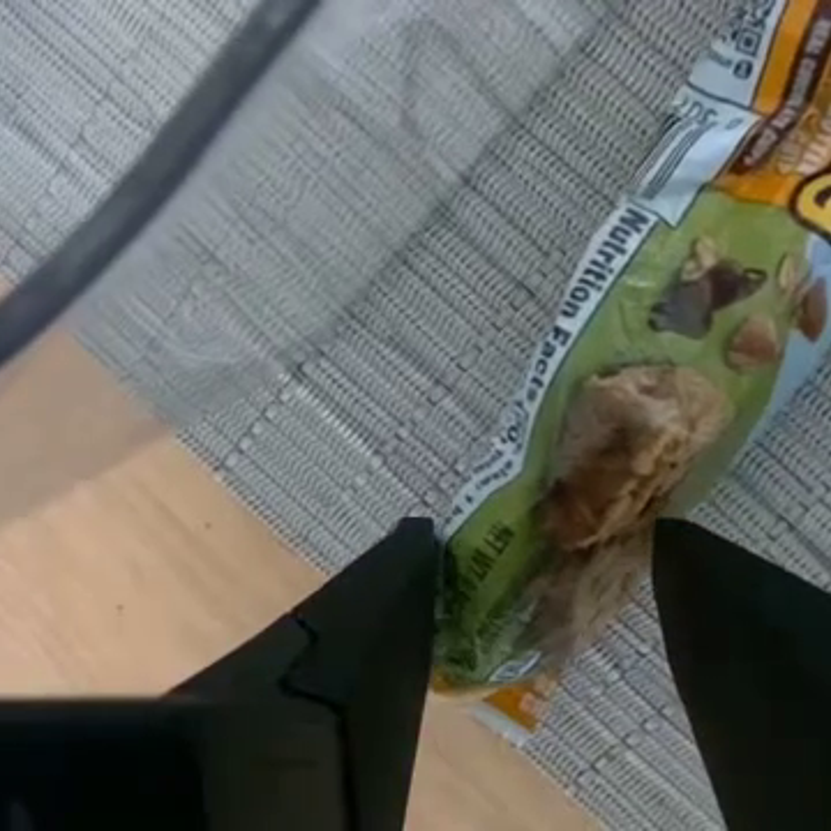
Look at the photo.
Operator: The gripper tips — how far from the granola bar located at 656,393 (centimeters)? Answer in JSON.
Robot: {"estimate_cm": 3.0}
